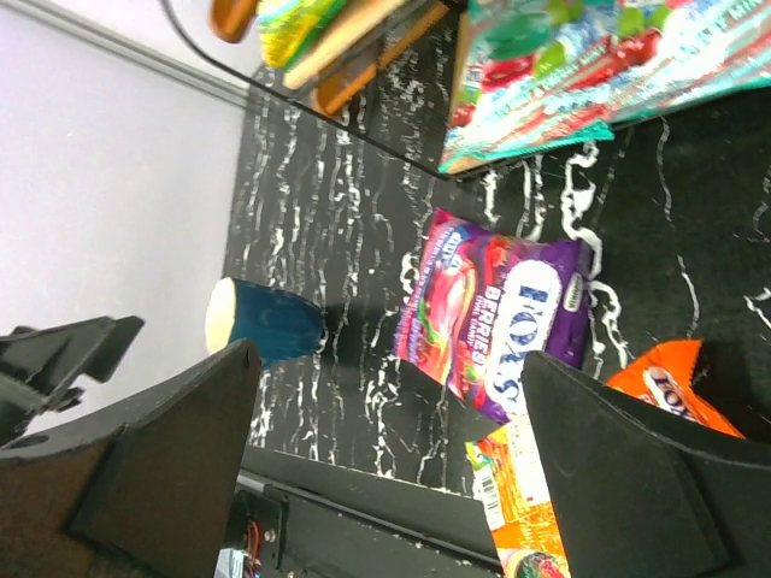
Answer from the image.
Does the purple bag located at (496, 298) lie left or right of the jaws?
Right
Gripper needs to go left or right to reach the orange bag located at (659, 378)?
Right
Robot, how far forward along the gripper's pointing direction is the orange bag located at (659, 378) from your fingertips?
~3.6 cm
How far to go forward till I'm level with the purple bag located at (496, 298)?
~11.3 cm
